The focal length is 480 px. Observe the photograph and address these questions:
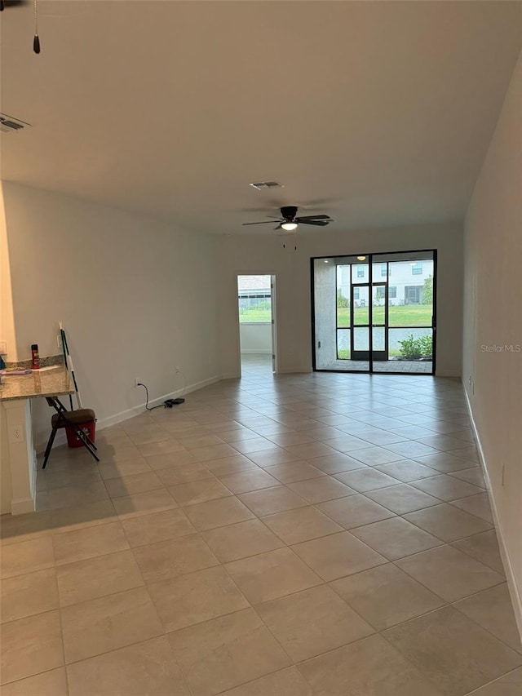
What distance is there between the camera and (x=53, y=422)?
4.59 metres

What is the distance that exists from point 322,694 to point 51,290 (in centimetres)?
446

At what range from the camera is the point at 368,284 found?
9.21 meters

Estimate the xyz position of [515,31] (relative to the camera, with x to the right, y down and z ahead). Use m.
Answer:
(1.12, -1.39, 2.10)

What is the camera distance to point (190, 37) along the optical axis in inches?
81.3

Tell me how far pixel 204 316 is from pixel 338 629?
648 cm

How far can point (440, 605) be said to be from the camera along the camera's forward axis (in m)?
2.34

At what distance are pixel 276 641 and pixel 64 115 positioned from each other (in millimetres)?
3126

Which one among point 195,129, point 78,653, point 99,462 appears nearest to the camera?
point 78,653

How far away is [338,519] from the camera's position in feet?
10.7

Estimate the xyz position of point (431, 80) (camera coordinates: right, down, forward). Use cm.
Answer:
(92, -144, 257)

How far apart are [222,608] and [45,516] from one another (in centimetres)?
174

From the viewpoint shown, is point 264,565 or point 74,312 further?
point 74,312

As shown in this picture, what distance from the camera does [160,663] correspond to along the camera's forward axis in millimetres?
2020

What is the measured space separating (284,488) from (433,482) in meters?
1.20

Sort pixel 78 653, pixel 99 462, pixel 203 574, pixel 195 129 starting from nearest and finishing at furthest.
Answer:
pixel 78 653
pixel 203 574
pixel 195 129
pixel 99 462

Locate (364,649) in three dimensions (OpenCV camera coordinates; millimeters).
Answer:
(452, 1307, 2070)

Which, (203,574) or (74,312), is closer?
(203,574)

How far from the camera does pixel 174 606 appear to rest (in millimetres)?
2402

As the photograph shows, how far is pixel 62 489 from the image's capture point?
3.91 m

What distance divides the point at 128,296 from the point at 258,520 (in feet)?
12.7

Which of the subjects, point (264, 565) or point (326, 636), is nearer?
point (326, 636)

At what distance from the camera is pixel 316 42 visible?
7.01ft
